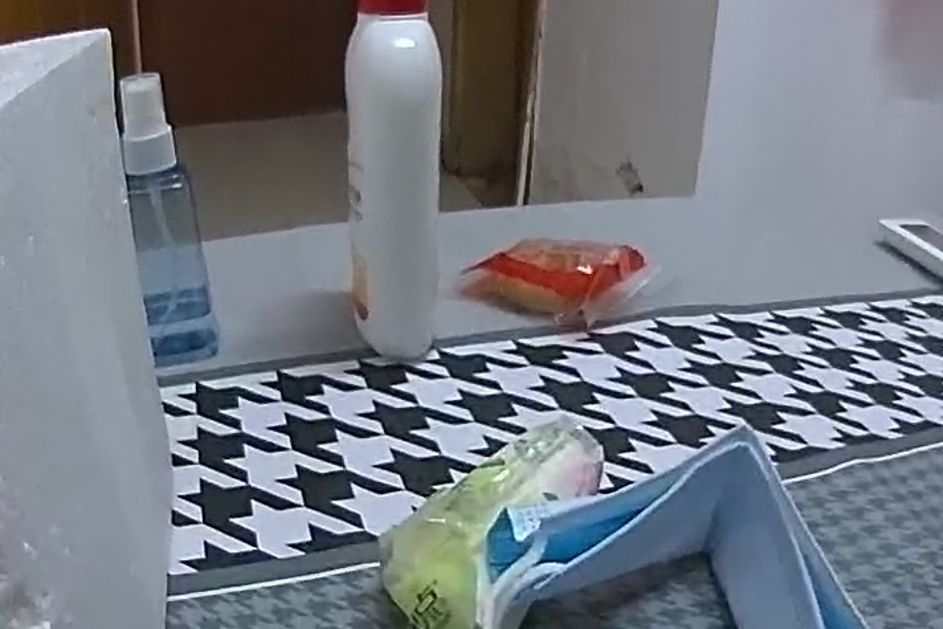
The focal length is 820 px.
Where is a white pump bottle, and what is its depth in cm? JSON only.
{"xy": [394, 160], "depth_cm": 30.9}
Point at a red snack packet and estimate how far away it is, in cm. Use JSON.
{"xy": [566, 280], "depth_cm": 38.9}
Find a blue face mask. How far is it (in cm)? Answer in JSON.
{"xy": [746, 546], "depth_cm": 23.5}
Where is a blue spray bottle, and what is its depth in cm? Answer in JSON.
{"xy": [168, 240], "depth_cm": 32.8}
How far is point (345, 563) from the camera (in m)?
0.26
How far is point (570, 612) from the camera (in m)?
0.24
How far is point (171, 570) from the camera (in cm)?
24.9
